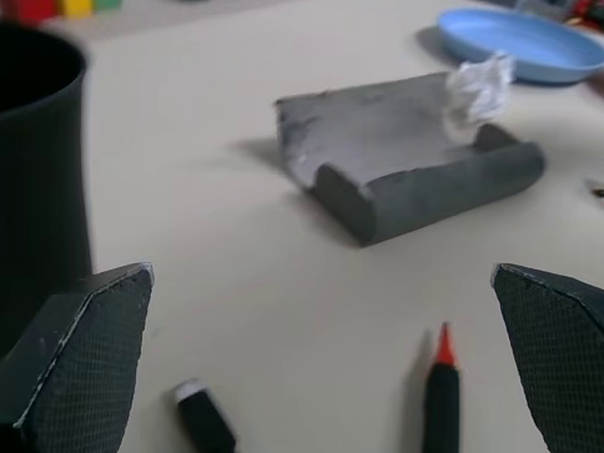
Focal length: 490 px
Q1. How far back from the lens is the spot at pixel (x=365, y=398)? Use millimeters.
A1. Approx. 195 mm.

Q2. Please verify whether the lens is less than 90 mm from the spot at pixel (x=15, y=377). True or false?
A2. True.

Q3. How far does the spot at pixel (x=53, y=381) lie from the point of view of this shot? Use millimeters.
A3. Approx. 60 mm.

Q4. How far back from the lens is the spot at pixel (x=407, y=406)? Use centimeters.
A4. Approx. 19.5 cm.

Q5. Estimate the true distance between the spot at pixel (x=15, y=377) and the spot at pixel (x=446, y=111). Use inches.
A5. Approx. 16.6 in.

